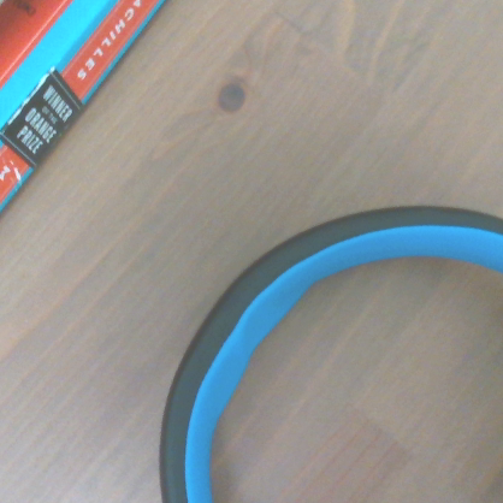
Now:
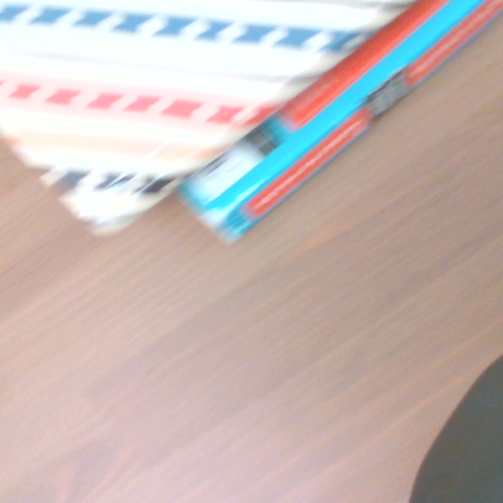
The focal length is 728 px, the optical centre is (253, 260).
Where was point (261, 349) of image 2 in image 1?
out of view
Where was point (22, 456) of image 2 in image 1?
out of view
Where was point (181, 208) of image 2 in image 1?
out of view
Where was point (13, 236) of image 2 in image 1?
out of view
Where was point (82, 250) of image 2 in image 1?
out of view
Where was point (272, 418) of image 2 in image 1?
out of view
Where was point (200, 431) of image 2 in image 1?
out of view
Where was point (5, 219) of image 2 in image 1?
out of view
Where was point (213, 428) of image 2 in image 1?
out of view
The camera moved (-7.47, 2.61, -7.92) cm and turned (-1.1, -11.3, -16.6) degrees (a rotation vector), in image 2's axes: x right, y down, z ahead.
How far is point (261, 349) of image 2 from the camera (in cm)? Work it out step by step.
Same point in image 1: out of view, so can't triangulate
Estimated depth ~ 29.6 cm
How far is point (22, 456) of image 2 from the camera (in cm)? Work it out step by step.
Same point in image 1: out of view, so can't triangulate
Estimated depth ~ 30.0 cm
